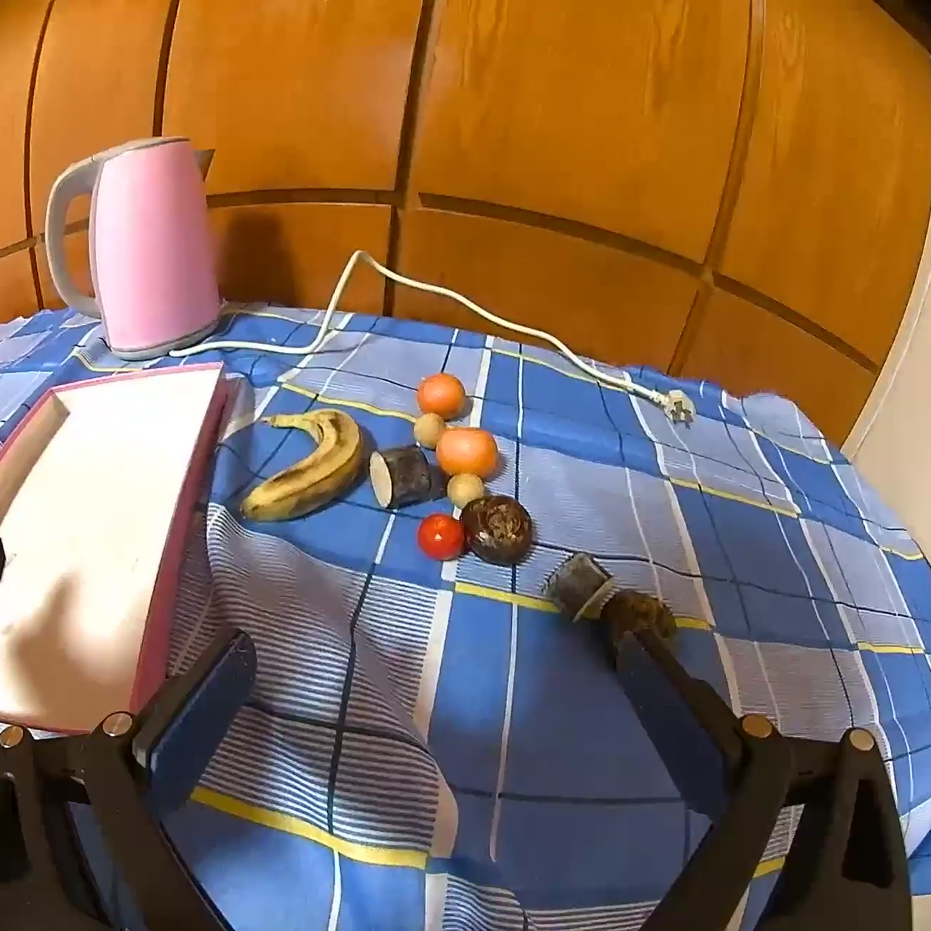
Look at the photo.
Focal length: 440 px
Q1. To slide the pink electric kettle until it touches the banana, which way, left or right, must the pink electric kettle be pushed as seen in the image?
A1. Right

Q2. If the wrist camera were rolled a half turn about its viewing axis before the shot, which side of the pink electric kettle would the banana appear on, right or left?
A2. Left

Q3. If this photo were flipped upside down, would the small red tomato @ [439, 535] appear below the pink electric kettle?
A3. No

